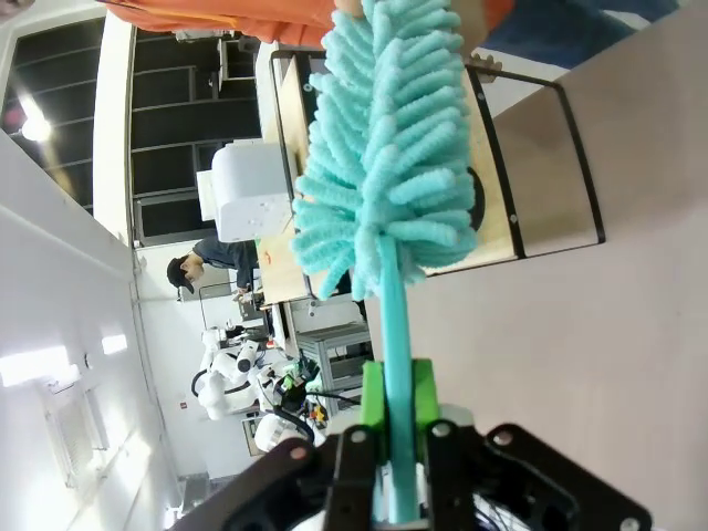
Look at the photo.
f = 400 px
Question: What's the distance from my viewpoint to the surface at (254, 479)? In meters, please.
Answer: 0.09 m.

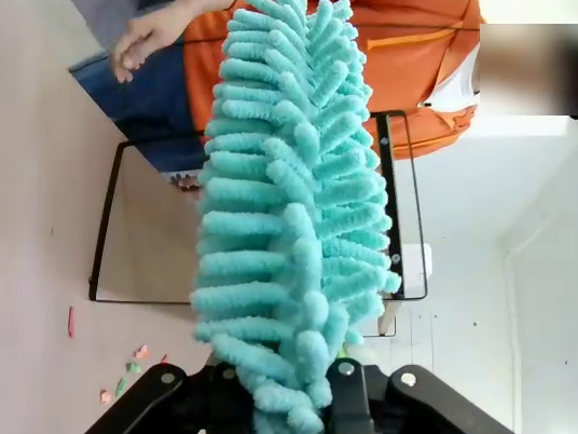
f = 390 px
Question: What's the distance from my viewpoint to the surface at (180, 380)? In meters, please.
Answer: 0.10 m.

